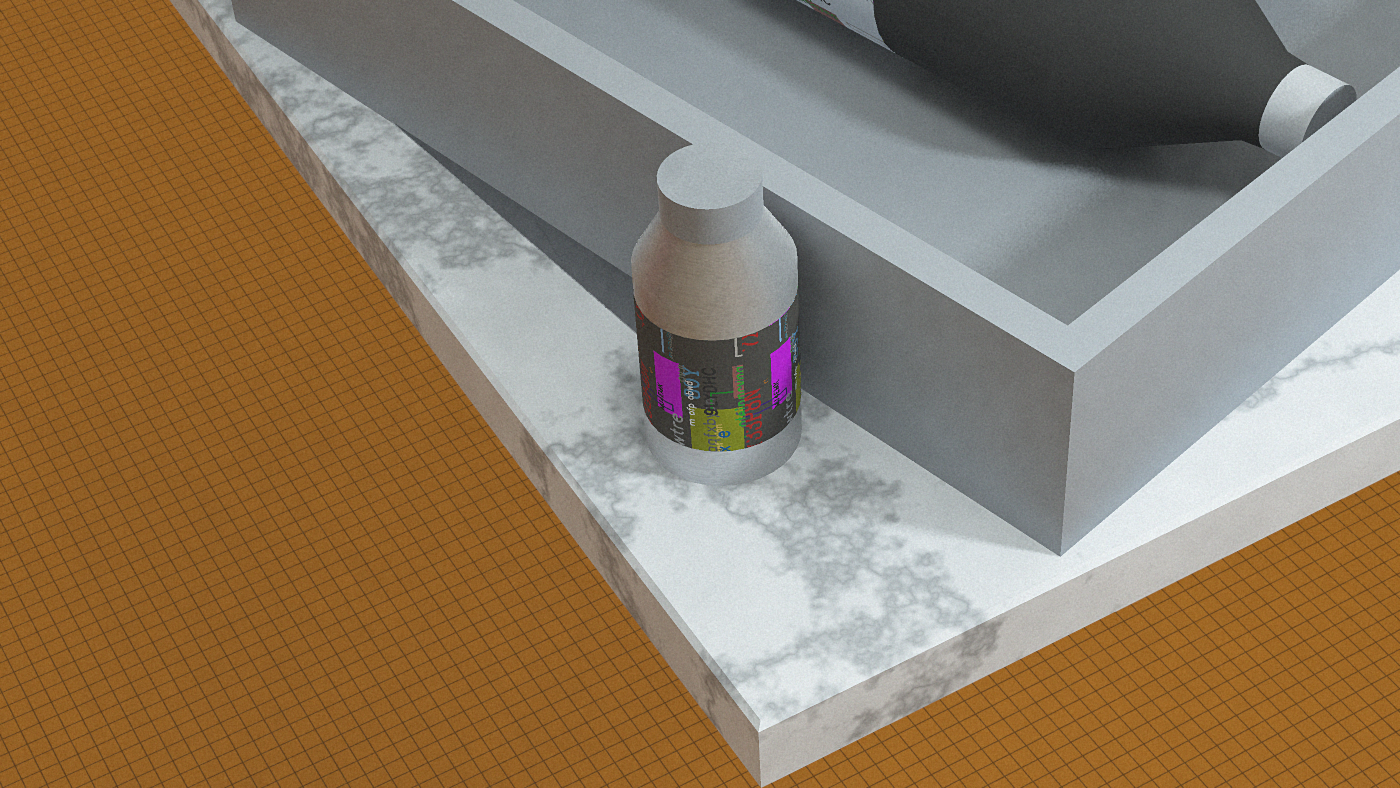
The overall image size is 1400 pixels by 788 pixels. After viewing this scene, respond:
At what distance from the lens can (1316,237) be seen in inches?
30.51

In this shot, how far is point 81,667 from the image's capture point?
1.829 m

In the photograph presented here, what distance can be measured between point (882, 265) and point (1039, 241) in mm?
125

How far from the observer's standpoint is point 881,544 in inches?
29.91

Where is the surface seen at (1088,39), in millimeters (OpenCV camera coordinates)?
(125, -114, 823)

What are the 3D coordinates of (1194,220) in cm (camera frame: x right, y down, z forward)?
(16.5, -5.8, 85.4)

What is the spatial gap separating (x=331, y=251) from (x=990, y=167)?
1.332 metres

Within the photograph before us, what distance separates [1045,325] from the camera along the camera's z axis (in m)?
0.715

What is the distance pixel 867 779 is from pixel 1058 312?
946 mm

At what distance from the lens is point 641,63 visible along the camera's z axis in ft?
3.053

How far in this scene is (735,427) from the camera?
0.763 meters

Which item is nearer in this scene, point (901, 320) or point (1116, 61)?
point (901, 320)

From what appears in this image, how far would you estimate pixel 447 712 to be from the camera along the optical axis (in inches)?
70.25

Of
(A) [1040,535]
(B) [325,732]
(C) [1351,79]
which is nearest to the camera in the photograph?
(A) [1040,535]

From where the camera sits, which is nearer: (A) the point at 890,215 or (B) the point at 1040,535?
(B) the point at 1040,535

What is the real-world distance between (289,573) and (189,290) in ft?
1.117

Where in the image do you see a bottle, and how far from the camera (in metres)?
(717, 321), 0.733 metres

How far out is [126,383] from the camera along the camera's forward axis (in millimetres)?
2041
